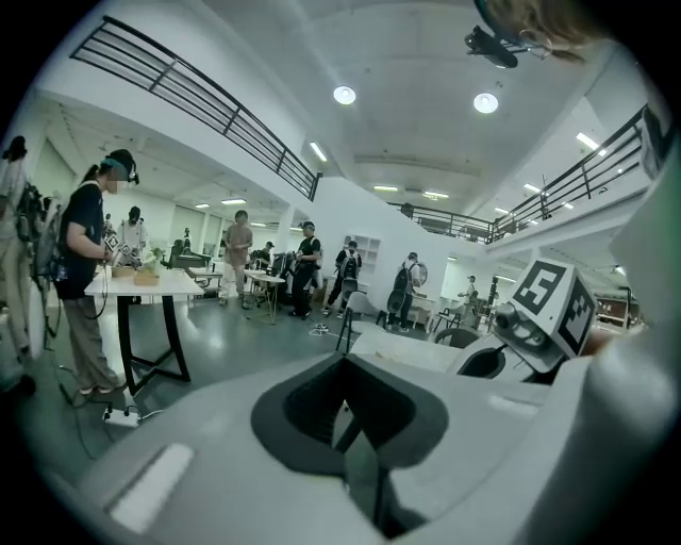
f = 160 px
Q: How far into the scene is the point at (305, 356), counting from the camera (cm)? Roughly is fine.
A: 160
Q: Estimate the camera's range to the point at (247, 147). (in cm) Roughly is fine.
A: 236
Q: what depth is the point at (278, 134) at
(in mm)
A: 2885
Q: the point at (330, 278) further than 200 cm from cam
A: yes
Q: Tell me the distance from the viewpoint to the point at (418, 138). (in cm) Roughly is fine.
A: 394
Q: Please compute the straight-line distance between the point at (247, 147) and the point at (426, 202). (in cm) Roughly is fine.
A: 781
